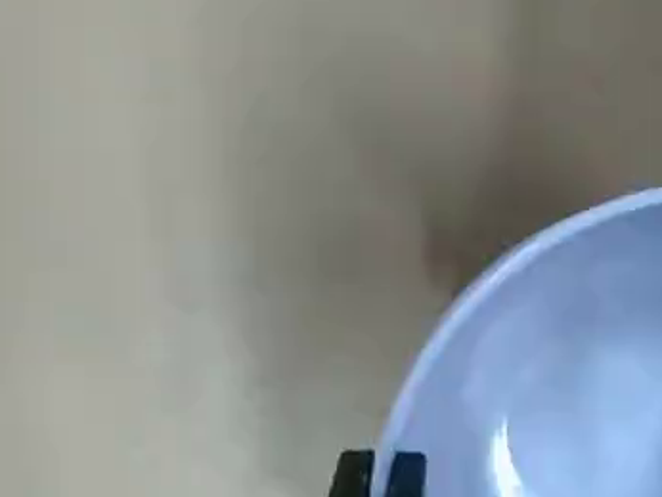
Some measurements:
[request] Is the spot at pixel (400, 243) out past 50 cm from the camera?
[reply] Nope
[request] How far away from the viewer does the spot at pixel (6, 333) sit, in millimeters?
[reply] 245 mm
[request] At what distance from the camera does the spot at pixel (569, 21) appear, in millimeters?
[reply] 198 mm
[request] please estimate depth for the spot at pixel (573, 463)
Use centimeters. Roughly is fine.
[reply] 18 cm
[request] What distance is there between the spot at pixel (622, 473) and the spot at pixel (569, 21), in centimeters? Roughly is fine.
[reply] 12 cm
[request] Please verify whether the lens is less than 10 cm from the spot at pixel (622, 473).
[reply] Nope
